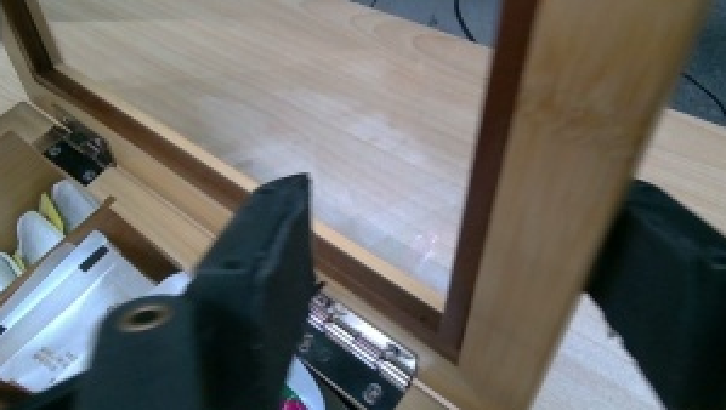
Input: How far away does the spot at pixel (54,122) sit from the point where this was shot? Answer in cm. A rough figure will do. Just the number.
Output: 22
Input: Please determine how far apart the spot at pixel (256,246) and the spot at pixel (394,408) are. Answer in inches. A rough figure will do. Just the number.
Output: 3
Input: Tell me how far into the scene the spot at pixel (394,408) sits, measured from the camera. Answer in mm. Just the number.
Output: 135
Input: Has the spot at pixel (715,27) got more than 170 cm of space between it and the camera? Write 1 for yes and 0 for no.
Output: 0
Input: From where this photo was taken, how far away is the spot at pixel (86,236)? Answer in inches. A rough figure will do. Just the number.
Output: 7
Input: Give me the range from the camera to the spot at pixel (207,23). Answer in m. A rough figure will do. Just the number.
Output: 0.36
